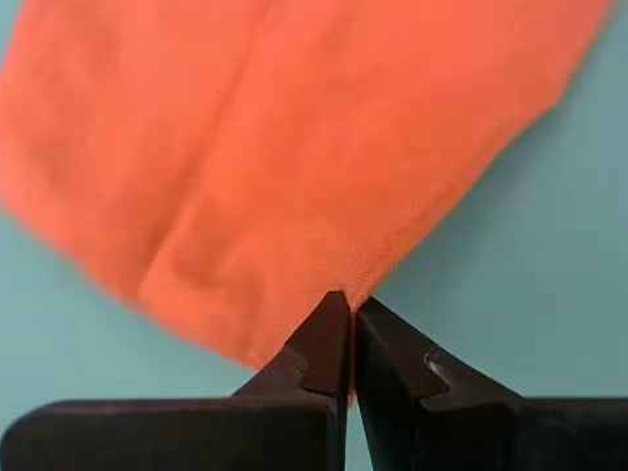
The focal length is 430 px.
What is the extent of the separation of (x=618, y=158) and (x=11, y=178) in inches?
8.74

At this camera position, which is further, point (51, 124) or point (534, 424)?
point (51, 124)

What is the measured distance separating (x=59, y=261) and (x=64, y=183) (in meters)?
0.033

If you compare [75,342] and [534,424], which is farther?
[75,342]

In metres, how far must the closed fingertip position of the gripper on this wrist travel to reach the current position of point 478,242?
0.061

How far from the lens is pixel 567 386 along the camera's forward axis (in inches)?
5.36

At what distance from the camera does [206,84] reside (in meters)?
0.153

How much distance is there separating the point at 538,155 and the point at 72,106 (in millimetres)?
173

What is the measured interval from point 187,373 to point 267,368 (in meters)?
0.102

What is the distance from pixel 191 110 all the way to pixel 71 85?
53 mm

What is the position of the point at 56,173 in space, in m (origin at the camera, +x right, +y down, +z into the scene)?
(-0.101, -0.024, 0.164)

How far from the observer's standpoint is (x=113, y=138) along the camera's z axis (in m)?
0.160

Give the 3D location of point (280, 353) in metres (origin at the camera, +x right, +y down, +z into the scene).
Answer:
(-0.006, 0.020, 0.072)

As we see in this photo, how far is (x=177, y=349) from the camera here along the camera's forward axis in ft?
0.519

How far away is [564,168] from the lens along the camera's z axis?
14.2 cm

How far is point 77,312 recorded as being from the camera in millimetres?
166

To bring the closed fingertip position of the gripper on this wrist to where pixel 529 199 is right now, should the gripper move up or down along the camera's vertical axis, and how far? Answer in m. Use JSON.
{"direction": "up", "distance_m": 0.032}

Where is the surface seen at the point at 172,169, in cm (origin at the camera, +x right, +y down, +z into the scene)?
(-5.2, -2.4, 15.6)

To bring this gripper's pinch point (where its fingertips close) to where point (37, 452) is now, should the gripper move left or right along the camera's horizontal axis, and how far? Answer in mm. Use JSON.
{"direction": "left", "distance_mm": 33}

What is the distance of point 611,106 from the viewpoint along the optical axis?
142 mm

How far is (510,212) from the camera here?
0.144 m

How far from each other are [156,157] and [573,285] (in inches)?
5.91

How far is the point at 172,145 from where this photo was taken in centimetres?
15.6

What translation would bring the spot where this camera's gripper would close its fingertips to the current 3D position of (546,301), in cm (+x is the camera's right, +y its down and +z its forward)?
(6.8, 0.2, 3.0)

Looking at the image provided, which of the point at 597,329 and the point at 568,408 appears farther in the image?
the point at 597,329
